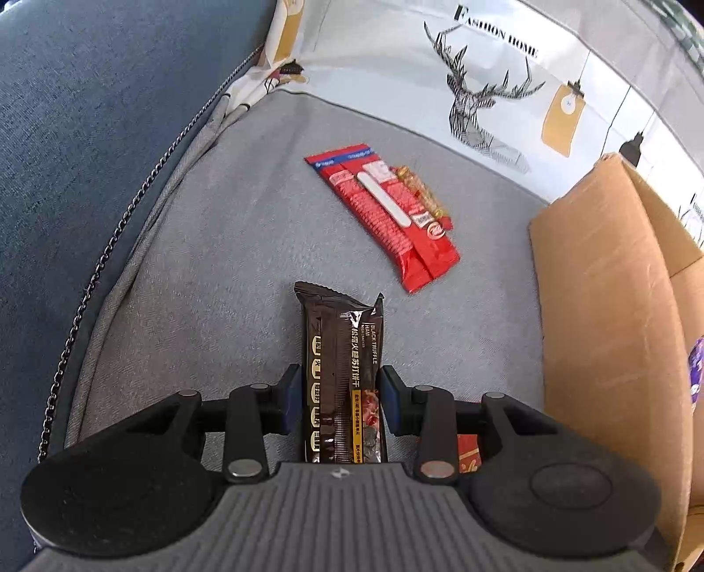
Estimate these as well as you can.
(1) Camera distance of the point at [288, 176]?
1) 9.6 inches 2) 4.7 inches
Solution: 1)
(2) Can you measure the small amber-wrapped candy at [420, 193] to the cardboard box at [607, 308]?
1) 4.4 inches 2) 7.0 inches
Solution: 2)
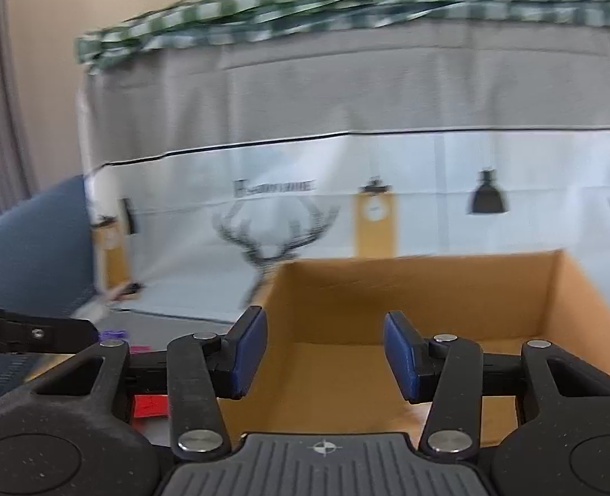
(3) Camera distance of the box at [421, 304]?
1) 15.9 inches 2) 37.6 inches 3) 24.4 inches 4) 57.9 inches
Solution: 1)
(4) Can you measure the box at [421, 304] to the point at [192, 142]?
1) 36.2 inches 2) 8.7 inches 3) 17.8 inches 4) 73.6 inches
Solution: 3)
